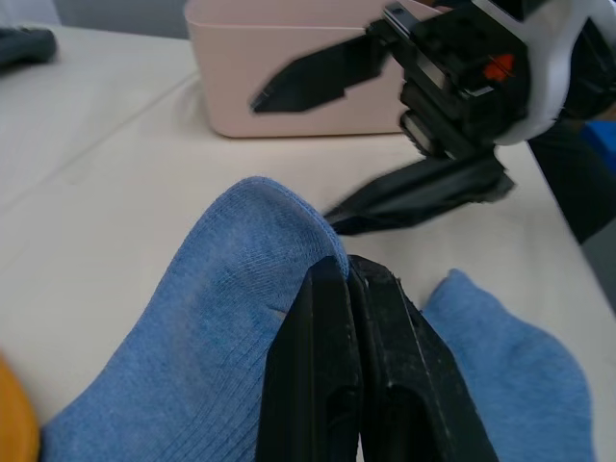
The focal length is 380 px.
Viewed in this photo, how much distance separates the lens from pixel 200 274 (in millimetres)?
125

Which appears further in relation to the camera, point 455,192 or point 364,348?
point 455,192

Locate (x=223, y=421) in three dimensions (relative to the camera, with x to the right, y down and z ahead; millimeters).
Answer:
(-24, 54, 109)

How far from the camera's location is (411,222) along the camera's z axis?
14.3 centimetres

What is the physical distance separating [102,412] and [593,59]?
233 millimetres

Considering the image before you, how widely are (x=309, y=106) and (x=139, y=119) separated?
0.828 ft

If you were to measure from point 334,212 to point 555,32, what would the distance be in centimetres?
10.2

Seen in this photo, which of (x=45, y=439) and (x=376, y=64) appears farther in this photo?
(x=376, y=64)

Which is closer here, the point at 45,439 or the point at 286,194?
the point at 286,194

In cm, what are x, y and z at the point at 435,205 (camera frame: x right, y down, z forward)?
(4.6, -0.9, 13.7)

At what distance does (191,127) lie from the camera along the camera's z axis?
1.201ft

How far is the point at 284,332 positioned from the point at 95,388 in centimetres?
12.4

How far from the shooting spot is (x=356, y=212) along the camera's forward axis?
0.431 ft

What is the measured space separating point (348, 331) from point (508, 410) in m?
0.143

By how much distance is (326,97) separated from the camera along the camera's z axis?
0.629 ft

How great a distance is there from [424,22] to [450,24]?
0.010 meters

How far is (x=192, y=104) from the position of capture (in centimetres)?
40.8

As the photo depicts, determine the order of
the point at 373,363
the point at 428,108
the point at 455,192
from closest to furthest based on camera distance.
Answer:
the point at 373,363 → the point at 455,192 → the point at 428,108

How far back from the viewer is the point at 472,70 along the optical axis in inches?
5.43

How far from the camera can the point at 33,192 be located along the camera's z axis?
275 mm

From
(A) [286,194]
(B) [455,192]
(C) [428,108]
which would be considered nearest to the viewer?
(A) [286,194]

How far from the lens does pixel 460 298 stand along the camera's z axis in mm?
204

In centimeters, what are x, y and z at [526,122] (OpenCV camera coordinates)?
(9.2, -4.5, 15.8)
